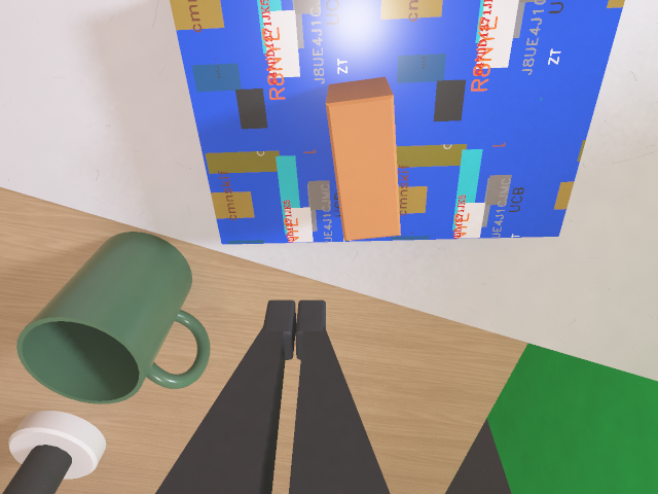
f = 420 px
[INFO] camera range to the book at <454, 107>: 22.5 centimeters
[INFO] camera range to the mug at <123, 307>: 25.7 centimeters
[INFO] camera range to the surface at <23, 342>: 24.8 centimeters
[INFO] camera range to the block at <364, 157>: 19.4 centimeters
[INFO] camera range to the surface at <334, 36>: 20.8 centimeters
